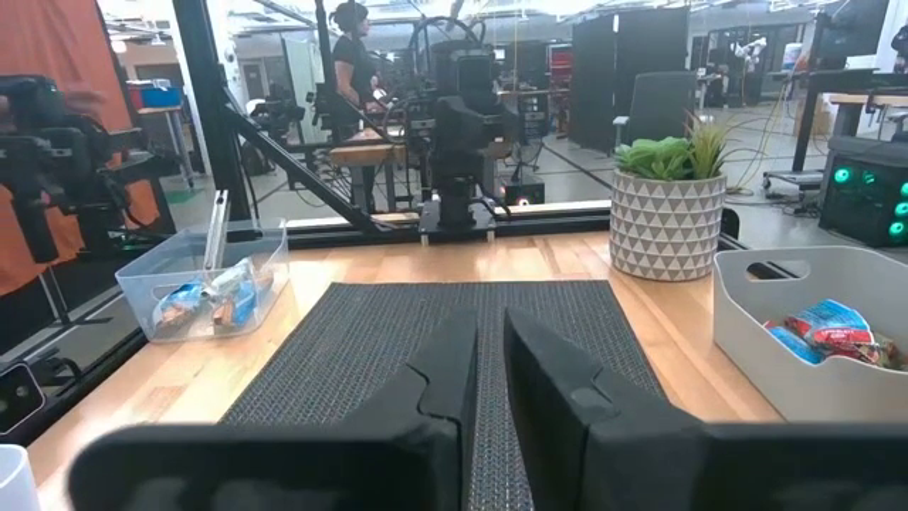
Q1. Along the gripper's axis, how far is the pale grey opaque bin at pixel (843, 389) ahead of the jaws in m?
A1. 0.133

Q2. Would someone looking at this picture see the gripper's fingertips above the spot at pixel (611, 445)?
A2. yes

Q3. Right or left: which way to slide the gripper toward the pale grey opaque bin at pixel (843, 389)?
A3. right

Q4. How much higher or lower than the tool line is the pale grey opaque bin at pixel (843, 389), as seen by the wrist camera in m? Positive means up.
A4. -0.117

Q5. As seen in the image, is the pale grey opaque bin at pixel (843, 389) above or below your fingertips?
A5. below

